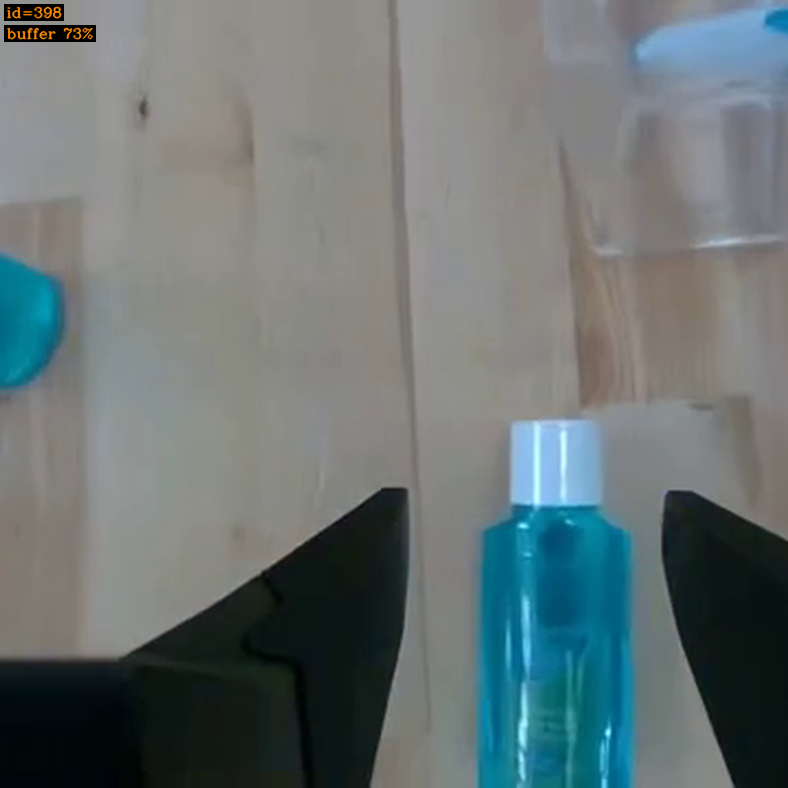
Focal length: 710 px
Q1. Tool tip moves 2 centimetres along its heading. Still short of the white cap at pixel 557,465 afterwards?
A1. Yes.

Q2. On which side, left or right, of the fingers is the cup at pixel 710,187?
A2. Right.

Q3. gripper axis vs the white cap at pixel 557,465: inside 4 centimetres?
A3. Yes.

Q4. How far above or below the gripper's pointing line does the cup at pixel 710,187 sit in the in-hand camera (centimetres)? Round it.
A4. Up by 4 centimetres.

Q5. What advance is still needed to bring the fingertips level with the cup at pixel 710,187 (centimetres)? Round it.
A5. ~10 centimetres.

